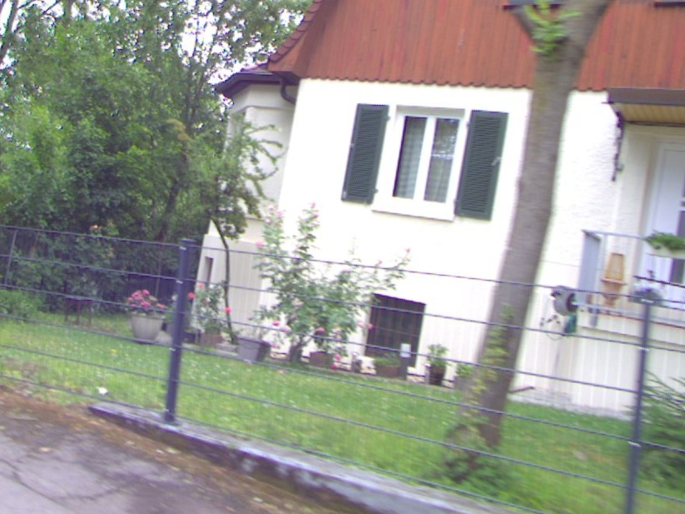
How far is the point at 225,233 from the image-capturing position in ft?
43.3

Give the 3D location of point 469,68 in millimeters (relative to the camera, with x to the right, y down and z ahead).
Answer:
(1759, -2632, 12384)

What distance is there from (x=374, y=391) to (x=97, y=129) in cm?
1000

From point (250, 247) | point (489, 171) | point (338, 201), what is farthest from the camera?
point (250, 247)

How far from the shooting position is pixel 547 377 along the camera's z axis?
38.1 feet

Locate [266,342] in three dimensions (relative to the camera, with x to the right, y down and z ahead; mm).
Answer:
(-1006, 1075, 10738)

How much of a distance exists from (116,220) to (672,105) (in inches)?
423

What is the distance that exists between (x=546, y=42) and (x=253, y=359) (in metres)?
6.65

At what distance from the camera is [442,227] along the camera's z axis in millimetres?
12419

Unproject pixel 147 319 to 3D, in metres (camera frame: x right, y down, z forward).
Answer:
(-2.78, 0.87, 11.54)

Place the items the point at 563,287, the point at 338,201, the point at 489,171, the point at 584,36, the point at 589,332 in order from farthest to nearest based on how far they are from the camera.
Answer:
the point at 338,201 → the point at 489,171 → the point at 563,287 → the point at 589,332 → the point at 584,36

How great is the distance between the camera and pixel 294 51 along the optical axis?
516 inches

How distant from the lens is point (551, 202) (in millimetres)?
4658

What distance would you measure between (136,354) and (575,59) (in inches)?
232

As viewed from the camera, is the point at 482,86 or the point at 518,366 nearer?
the point at 518,366

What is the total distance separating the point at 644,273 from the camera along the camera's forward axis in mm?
11547

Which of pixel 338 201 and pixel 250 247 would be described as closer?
pixel 338 201

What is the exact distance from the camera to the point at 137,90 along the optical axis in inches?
637

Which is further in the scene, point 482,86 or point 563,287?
point 482,86

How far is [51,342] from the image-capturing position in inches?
356

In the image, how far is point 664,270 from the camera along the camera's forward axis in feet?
37.6

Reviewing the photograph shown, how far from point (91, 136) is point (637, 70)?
9684mm

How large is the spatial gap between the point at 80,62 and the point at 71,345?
8.61m
